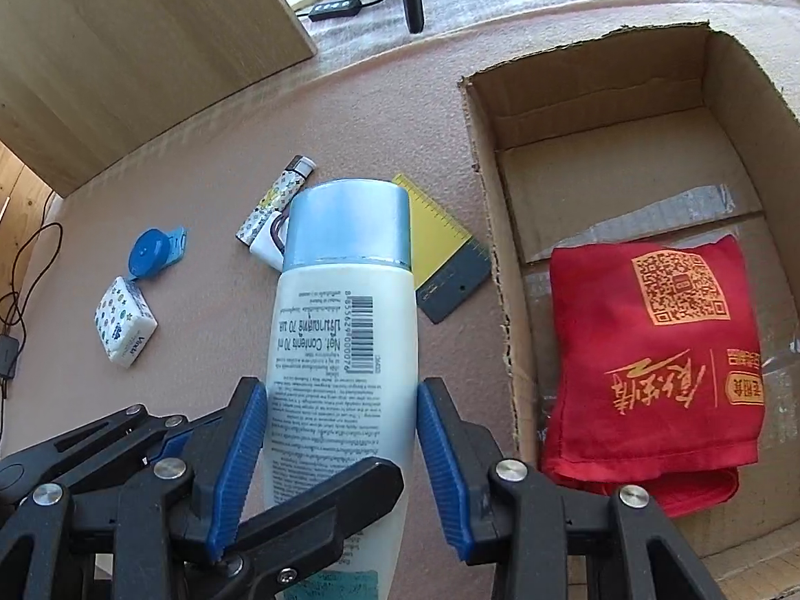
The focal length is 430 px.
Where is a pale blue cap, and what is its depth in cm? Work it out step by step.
Position in the image: (342, 222)
Edge pixels: (288, 225), (409, 224)
Span in the image = √((409 - 288)² + (225 - 224)²) = 121 px
Physical span ≈ 3.8 cm
Distance from the camera = focal length · physical span / span in the image = 430 · 3.8 / 121 = 13.5 cm
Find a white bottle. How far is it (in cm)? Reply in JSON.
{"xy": [342, 349], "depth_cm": 11.5}
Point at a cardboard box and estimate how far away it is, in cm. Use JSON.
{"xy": [663, 132], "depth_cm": 18.5}
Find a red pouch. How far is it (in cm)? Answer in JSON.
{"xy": [659, 405], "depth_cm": 11.5}
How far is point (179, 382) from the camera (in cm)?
31.0
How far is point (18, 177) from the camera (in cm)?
63.3
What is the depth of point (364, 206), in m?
0.126
